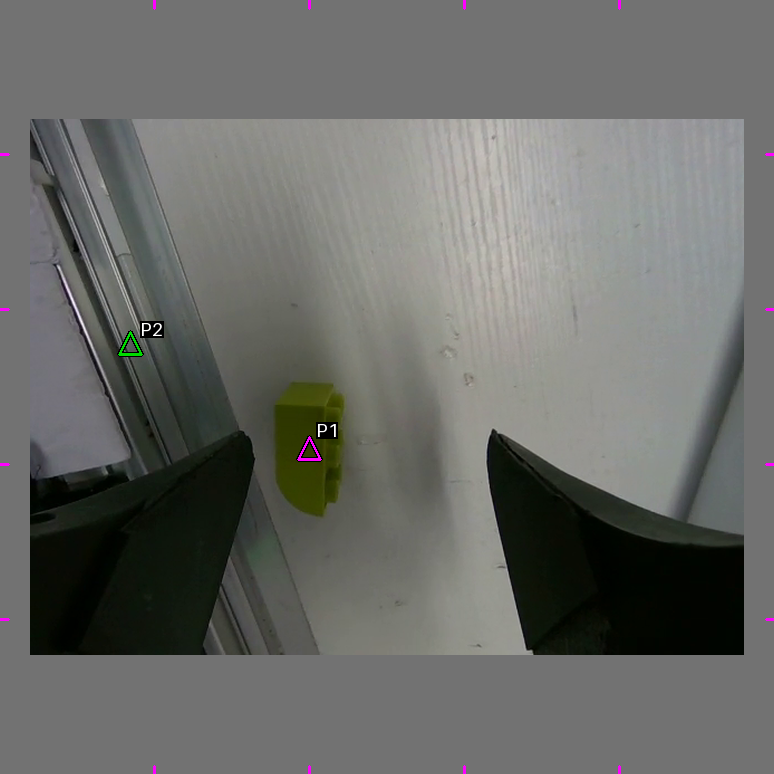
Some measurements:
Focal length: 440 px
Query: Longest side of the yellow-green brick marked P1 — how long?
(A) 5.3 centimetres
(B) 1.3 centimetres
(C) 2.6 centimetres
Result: A
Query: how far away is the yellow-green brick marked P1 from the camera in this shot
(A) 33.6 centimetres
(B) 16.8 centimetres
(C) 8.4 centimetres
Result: B
